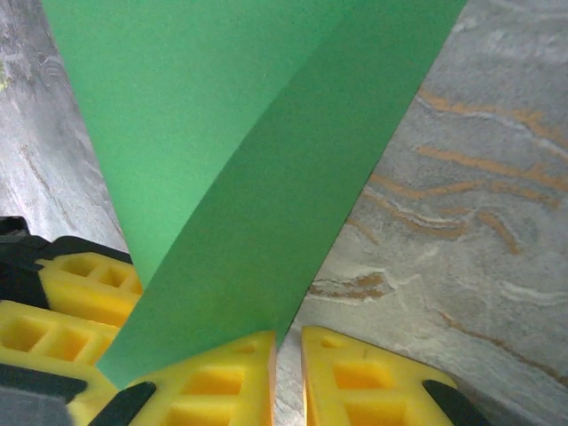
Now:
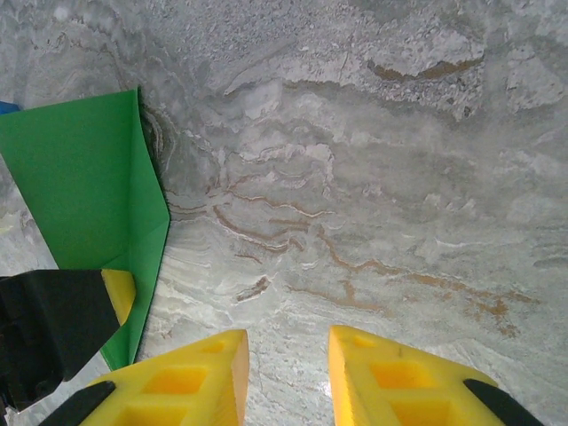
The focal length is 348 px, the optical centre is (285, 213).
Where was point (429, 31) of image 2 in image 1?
out of view
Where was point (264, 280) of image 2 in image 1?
[379, 279]
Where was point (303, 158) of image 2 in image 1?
out of view
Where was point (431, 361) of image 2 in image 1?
on the gripper
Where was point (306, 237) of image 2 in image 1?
[544, 221]
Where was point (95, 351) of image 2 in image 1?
moved
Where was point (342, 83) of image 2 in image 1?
out of view
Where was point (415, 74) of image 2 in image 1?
out of view
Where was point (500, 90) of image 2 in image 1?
out of view
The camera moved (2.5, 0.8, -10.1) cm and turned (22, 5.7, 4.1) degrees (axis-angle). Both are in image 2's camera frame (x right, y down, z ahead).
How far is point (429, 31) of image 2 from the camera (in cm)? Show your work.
Match in image 1: out of view, so can't triangulate
Estimated depth ≈ 12.0 cm
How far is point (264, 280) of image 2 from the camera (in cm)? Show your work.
Match in image 1: (379, 279)
Lens distortion: small
Without the rotation = (379, 279) rotated by (-22, -5.7, -4.1) degrees = (365, 426)
Shift in y = 426 − 280 = 146 px
Pixels from centre = 426 − 213 = 213 px
Depth = (focal length × move down − pixels from centre × move ahead) ÷ shift = (348 × 0.8 − 213 × (-10.1)) ÷ 146 = (278.4 − (-2151.3)) ÷ 146 = 2429.7 ÷ 146 = 16.6 cm
